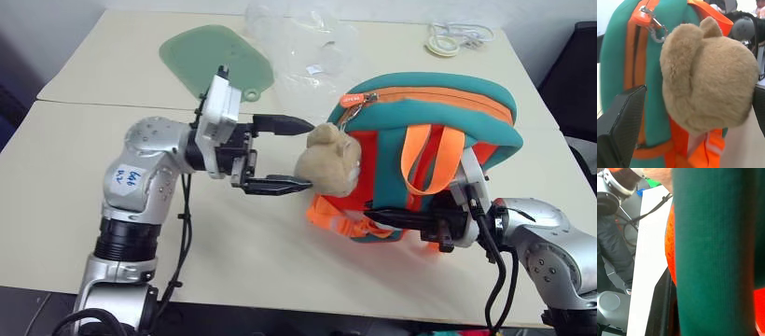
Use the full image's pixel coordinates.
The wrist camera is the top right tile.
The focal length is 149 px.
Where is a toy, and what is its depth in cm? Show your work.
Position in the image: (710, 70)
Endpoints: (697, 26), (721, 127)
Size in pixels = sqrt((721 - 697)^2 + (127 - 26)^2) = 104 px
True size ≈ 6.6 cm
Distance = focal length * true size / size in pixels = 149 * 6.6 / 104 = 9.5 cm
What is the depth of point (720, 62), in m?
0.089
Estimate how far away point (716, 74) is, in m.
0.086
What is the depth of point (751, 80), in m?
0.090
